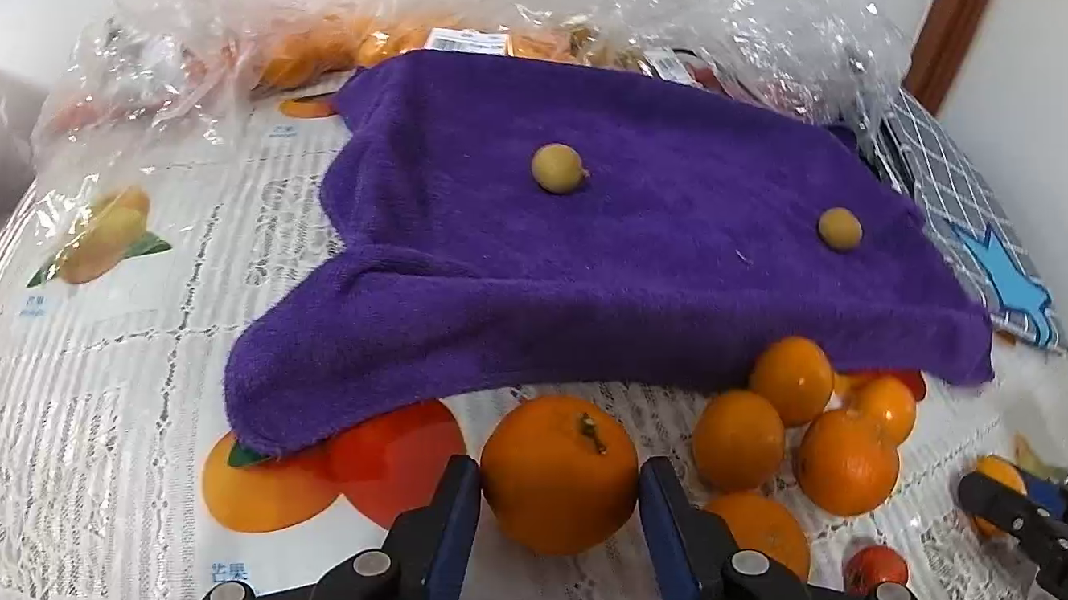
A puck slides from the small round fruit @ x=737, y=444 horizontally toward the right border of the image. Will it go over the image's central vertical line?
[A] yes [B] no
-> [B]
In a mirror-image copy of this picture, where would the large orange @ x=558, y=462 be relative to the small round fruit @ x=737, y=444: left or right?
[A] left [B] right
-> [B]
